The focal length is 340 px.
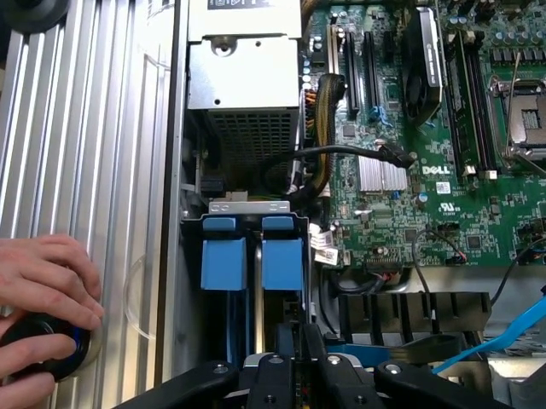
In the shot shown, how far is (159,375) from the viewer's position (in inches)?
6.11

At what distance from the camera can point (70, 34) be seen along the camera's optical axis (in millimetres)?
400

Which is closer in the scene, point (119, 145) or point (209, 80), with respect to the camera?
point (209, 80)

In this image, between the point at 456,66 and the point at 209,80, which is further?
the point at 456,66

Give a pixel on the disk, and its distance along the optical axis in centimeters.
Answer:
(281, 255), 17.9 centimeters

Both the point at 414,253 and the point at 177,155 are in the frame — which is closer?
the point at 177,155

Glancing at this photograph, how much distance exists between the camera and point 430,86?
0.893 feet

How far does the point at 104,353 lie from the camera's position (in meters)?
0.324

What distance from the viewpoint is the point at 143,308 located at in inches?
13.07

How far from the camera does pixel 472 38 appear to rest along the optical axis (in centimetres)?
34.0

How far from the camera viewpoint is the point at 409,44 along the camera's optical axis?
0.317m

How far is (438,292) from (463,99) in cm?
20.0

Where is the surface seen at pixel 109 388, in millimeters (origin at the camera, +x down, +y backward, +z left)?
(172, -317, 155)

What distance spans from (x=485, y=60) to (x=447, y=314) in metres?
0.281

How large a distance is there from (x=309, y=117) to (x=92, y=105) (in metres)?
0.252

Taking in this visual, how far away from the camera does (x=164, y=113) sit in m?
0.377

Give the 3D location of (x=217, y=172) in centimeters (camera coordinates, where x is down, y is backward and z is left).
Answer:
(-2.4, -22.5, 3.6)

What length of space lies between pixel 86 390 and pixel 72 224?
0.164m

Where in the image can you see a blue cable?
[504,333]
